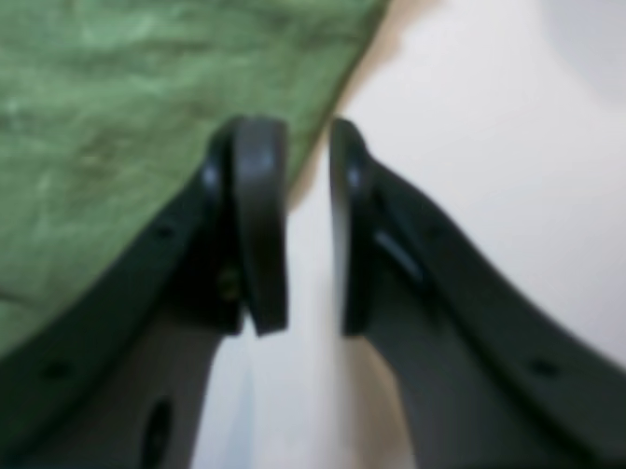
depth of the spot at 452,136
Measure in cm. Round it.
16 centimeters
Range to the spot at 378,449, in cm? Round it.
16 centimeters
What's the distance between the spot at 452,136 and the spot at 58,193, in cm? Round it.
12 centimeters
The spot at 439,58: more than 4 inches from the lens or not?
Yes
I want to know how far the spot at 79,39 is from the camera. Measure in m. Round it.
0.14 meters
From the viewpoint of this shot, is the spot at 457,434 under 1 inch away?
No
